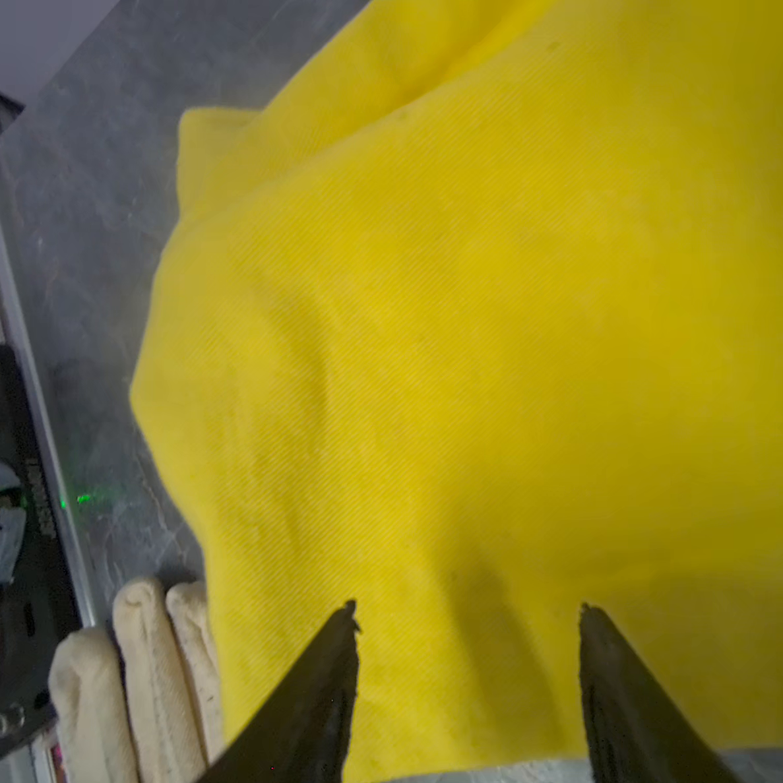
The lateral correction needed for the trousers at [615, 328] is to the right.
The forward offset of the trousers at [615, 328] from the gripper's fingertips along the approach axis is 5.2 cm.
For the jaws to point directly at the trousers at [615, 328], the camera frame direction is up.
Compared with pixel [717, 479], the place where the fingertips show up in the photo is lower.
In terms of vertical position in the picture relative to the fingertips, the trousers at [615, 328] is further up.
